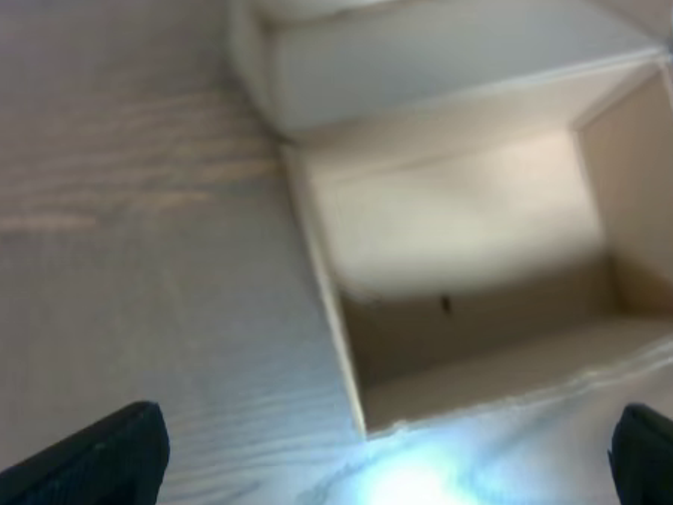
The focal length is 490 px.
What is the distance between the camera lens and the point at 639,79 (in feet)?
0.789

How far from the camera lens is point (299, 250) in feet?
1.041

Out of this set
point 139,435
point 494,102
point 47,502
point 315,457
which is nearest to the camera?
point 47,502

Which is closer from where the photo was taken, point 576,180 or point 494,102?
point 494,102

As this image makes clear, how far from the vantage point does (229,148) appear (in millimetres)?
323

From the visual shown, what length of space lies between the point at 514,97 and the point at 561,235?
12.1cm

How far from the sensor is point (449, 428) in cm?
30.7

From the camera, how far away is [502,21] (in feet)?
0.884

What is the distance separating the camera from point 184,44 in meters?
0.329

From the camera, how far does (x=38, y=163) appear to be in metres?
0.325

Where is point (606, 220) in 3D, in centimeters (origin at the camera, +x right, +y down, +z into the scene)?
(17.9, -2.1, 30.3)

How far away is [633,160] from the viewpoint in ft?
0.859

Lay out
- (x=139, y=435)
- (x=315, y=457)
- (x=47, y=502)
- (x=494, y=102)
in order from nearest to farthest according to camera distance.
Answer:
(x=47, y=502)
(x=139, y=435)
(x=494, y=102)
(x=315, y=457)

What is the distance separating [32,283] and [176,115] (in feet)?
0.452

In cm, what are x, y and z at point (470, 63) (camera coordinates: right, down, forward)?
(6.8, -9.6, 24.1)

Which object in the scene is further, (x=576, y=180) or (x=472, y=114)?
(x=576, y=180)

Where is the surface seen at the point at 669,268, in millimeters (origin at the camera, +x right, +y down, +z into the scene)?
(185, 9, 250)

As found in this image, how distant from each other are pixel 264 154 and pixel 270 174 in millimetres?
13

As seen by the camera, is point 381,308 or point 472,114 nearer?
point 472,114

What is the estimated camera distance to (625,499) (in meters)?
0.085

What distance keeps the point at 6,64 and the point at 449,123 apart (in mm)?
284

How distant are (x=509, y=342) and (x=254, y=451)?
178mm

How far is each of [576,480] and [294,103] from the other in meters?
0.292
